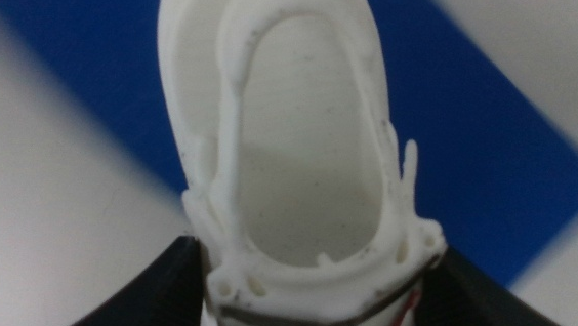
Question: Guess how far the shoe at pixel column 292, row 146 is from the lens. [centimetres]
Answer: 13.1 cm

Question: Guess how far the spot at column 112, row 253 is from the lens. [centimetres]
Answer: 15.6 cm

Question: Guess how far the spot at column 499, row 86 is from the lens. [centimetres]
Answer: 15.7 cm

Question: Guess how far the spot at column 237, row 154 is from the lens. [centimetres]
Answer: 13.3 cm

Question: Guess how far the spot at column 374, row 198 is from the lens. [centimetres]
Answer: 13.3 cm

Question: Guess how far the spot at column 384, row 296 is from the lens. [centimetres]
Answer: 11.1 cm

